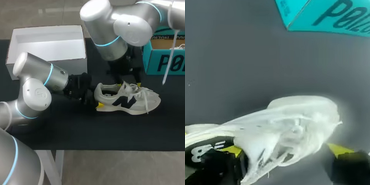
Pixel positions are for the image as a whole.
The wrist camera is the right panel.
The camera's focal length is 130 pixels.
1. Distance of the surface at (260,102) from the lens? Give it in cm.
About 22.4 centimetres
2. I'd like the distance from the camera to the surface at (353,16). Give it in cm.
About 22.2 centimetres
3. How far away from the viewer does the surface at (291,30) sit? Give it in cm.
About 26.0 centimetres
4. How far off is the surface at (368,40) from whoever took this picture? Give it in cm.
About 37.1 centimetres
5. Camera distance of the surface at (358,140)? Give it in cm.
About 29.0 centimetres
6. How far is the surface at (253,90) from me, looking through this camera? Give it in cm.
About 22.3 centimetres
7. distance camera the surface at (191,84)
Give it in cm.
About 18.9 centimetres
